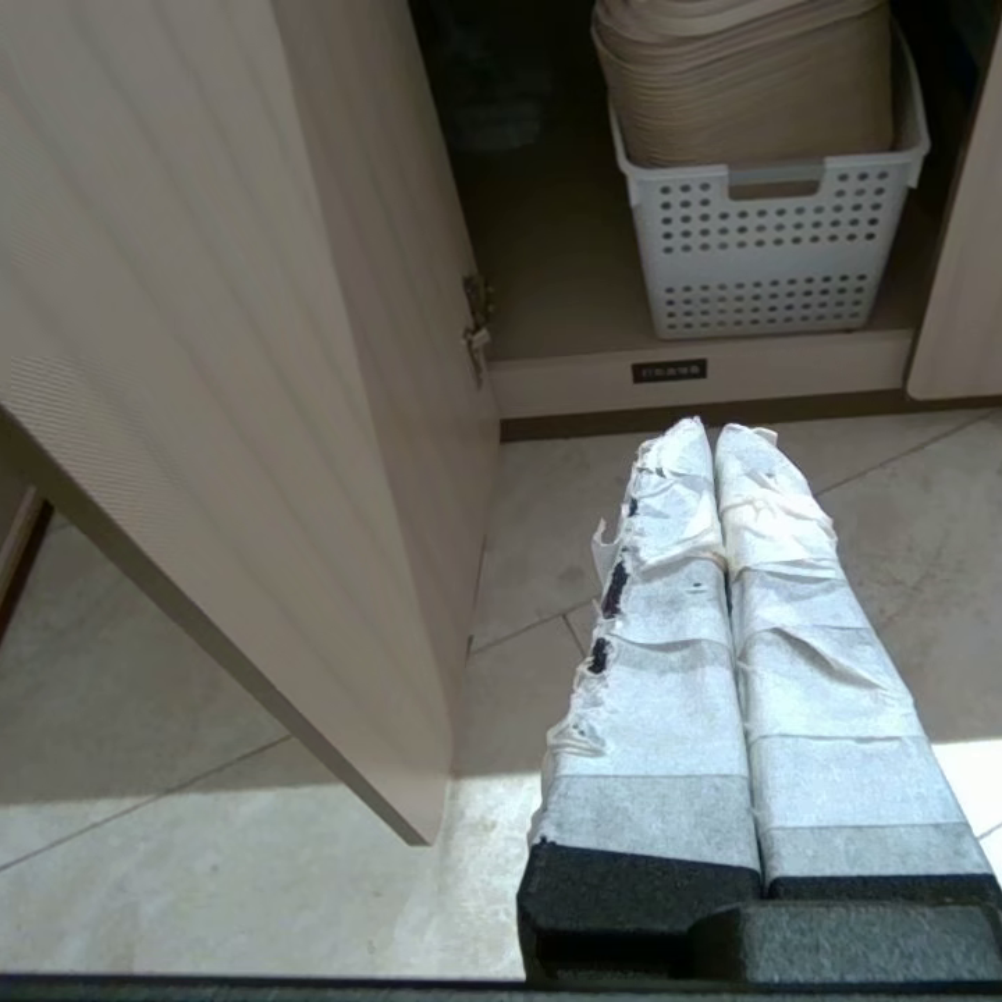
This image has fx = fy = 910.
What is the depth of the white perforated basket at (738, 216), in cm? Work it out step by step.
Physical size ~ 24.3 cm
Endpoints: (638, 238), (918, 177)
Size in pixels = sqrt((918 - 638)**2 + (238 - 177)**2) = 287 px
Distance = focal length * physical size / size in pixels = 910 * 24.3 / 287 = 77.0 cm
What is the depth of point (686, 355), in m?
0.85
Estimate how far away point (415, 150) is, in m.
0.65
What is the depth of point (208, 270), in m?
0.38
